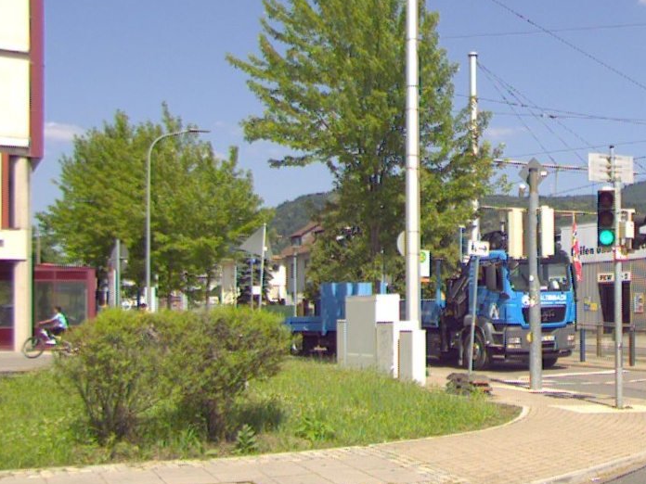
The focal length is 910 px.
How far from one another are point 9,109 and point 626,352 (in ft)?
84.3

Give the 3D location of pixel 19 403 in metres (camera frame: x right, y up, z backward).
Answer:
(-3.13, -1.64, -10.07)

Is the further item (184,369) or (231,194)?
(231,194)

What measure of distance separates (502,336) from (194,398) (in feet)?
48.5

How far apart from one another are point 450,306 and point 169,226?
18.7 meters

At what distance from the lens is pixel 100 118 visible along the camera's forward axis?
54604mm

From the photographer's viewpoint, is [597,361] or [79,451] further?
[597,361]

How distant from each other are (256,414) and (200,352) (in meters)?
1.10

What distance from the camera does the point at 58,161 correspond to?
61.8 m

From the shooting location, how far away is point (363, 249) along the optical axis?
24363 mm

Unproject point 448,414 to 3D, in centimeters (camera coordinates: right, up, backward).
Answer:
(150, -198, -1072)

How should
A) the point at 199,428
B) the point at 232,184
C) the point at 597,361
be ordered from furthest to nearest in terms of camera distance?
the point at 232,184 → the point at 597,361 → the point at 199,428

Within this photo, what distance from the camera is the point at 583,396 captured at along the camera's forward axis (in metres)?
13.3

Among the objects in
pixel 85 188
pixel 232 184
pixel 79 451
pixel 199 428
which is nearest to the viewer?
pixel 79 451

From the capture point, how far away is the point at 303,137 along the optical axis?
80.8ft

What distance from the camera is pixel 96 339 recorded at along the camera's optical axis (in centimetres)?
834

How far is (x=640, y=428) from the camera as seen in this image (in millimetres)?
10050

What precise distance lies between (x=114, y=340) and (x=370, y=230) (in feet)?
52.2

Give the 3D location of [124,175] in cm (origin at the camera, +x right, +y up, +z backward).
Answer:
(-986, 317, -4897)

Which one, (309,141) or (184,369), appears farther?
(309,141)

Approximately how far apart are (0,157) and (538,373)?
25.4 m

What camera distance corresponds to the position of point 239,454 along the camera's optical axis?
8.04 metres

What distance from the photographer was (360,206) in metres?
24.1
